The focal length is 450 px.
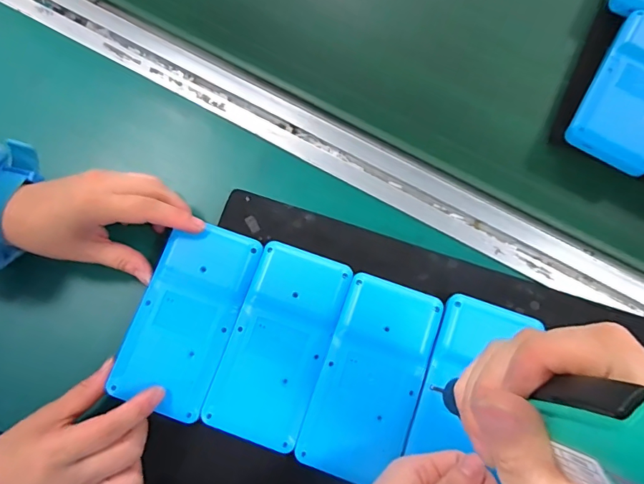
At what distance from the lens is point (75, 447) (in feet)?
0.891

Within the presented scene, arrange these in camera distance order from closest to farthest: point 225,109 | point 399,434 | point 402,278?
point 399,434 → point 402,278 → point 225,109

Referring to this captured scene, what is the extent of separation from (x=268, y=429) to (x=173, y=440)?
0.077 m

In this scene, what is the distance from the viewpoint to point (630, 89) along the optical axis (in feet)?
1.202

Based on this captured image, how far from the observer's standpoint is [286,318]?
0.326 metres

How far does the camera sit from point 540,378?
14.4 cm

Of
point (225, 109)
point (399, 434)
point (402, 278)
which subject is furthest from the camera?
point (225, 109)

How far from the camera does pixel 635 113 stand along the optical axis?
14.20 inches

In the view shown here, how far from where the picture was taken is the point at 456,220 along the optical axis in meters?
0.375

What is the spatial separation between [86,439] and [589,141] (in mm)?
427

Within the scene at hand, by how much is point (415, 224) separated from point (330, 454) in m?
0.188

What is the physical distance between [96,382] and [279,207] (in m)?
0.184

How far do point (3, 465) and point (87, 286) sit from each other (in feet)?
0.457

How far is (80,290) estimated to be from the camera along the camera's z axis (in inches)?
14.71

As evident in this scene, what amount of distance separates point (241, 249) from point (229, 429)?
0.127 m

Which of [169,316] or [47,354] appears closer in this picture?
[169,316]

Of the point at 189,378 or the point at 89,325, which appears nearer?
the point at 189,378

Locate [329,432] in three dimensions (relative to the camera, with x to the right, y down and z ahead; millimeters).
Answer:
(5, 132, 309)

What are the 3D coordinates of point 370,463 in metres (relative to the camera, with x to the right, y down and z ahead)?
(0.033, 0.150, 0.303)

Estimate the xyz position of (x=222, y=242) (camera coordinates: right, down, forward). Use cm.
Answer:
(-7.4, 0.0, 33.4)

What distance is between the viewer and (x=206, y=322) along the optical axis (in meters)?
0.325

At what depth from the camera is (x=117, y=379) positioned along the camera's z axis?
31.7 centimetres

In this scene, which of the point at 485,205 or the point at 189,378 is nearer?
the point at 189,378
